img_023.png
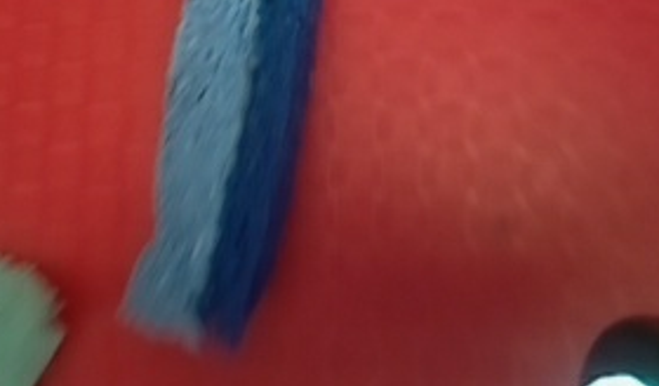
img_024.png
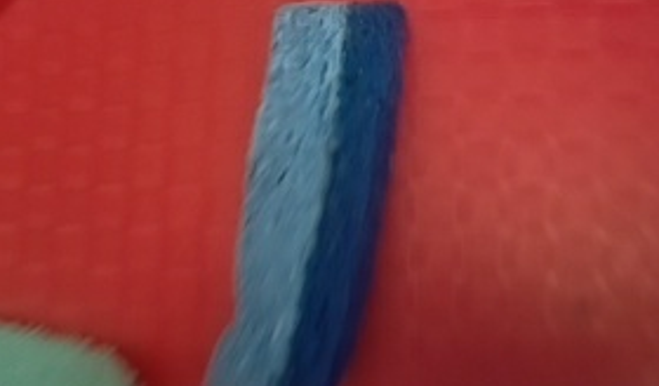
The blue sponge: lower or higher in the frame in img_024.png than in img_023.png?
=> lower
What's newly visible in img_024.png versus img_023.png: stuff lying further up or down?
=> up
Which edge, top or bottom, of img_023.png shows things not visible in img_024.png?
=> bottom
